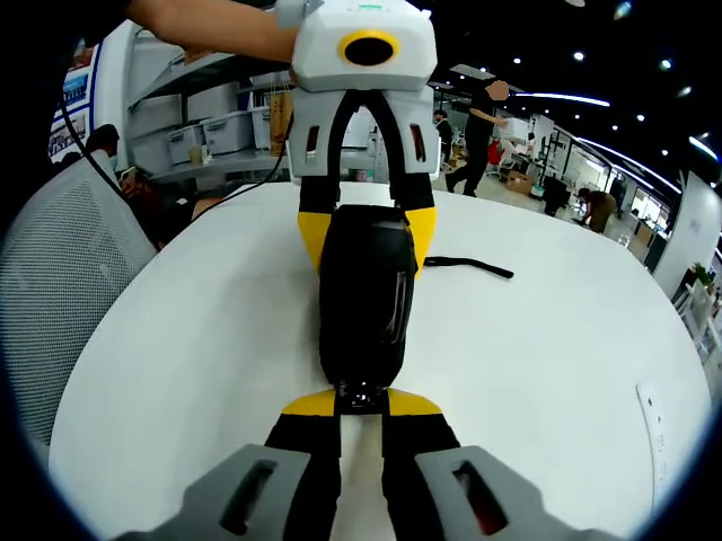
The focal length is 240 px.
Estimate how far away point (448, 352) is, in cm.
15.4
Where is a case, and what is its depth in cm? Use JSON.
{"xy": [363, 287], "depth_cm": 10.1}
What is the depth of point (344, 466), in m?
0.093
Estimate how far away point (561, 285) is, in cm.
22.4
